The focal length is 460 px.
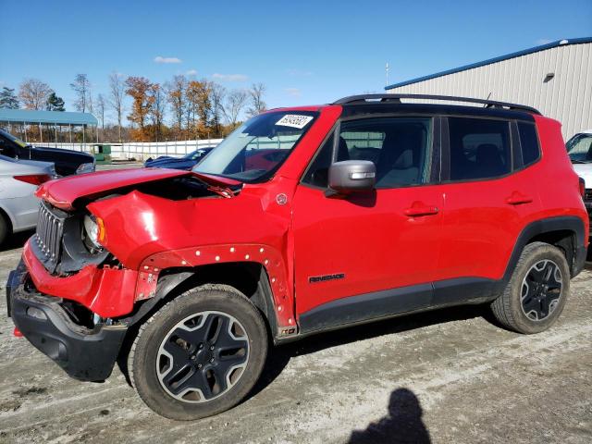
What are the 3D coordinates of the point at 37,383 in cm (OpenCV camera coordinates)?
(-175, 109, 311)

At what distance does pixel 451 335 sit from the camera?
4.05 metres

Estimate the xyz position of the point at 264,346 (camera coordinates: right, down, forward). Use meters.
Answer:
(-0.19, 0.76, 2.81)

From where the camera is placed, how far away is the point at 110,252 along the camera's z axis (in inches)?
95.7

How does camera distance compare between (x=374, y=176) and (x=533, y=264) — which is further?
(x=533, y=264)

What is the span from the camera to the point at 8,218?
663 centimetres

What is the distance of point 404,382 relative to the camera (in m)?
3.21

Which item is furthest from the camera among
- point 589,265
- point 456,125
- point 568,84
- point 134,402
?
point 568,84

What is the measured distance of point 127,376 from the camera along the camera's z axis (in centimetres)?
317

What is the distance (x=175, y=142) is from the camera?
41.4 meters

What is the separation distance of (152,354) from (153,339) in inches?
3.4

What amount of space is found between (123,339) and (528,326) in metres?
3.31

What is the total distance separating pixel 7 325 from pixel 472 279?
3.97 meters

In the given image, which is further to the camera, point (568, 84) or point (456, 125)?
point (568, 84)

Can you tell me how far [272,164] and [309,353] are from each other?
1553mm

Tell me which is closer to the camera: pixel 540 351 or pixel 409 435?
pixel 409 435

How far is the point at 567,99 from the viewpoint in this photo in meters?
17.1

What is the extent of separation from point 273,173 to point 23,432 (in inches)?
81.1

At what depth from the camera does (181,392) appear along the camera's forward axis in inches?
103

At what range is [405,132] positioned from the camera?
11.1 feet

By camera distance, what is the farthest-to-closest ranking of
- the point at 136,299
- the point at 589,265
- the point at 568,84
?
1. the point at 568,84
2. the point at 589,265
3. the point at 136,299

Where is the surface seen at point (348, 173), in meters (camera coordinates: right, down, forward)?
(0.31, -0.29, 2.70)

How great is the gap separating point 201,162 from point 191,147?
1434 inches
